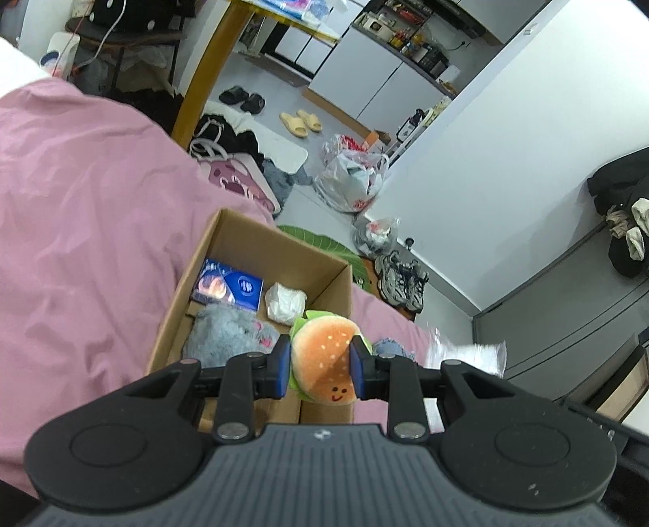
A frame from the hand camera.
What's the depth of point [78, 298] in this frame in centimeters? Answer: 22.1cm from the camera.
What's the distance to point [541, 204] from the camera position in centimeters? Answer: 108.7cm, roughly.
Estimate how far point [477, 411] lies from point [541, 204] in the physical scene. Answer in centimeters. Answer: It comes to 145.5cm.
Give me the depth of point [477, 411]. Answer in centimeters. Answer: Roughly 6.2cm from the viewpoint.
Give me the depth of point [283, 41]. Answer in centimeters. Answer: Somewhere near 224.3cm.
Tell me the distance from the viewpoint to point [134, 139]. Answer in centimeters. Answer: Somewhere near 35.3cm.
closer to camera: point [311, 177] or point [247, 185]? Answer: Point [247, 185] is closer.
